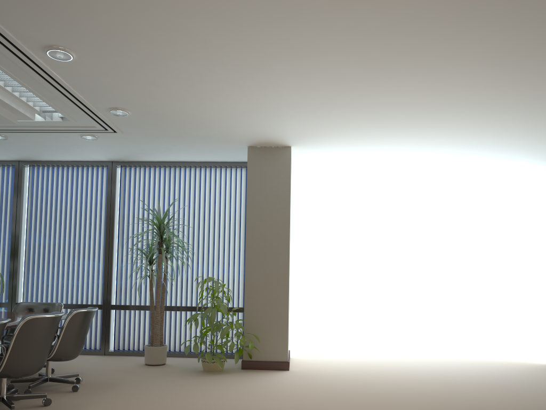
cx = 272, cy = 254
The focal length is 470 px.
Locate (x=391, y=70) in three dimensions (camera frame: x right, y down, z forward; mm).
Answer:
(1040, -1621, 4140)

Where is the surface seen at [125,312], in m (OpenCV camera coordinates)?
(-2.34, 0.91, 7.45)

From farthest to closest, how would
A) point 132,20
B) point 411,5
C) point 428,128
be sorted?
point 428,128, point 132,20, point 411,5

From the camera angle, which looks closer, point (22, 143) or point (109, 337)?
point (22, 143)

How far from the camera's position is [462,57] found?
388cm

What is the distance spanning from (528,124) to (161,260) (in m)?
4.89

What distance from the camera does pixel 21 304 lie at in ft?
20.0

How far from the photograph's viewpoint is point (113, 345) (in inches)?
292

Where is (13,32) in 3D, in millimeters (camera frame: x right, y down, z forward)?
(-1996, -1708, 3610)

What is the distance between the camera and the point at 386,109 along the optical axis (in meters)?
5.06

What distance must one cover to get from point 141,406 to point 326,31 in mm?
3566

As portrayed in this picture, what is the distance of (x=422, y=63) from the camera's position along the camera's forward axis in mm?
3999

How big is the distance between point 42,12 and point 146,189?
424cm

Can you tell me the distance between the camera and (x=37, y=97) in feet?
16.5

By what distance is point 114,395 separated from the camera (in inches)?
186

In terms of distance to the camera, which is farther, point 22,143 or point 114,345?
point 114,345

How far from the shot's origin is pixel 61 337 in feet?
15.5

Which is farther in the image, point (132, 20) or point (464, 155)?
point (464, 155)

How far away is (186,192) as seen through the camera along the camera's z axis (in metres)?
7.49

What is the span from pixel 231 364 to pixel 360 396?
7.55ft

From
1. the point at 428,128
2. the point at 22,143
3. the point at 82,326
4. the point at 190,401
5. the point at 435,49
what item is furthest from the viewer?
the point at 22,143

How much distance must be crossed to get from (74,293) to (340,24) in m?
5.91

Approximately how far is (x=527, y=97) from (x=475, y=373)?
3547 mm
